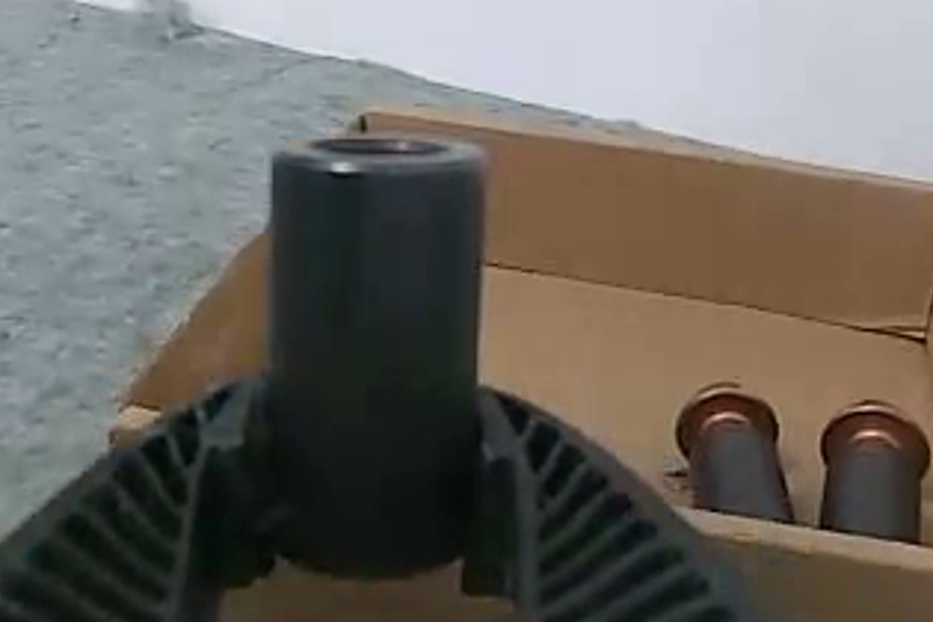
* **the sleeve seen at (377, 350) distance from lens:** 11 cm
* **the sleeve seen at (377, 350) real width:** 2 cm
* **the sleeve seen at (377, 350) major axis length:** 4 cm
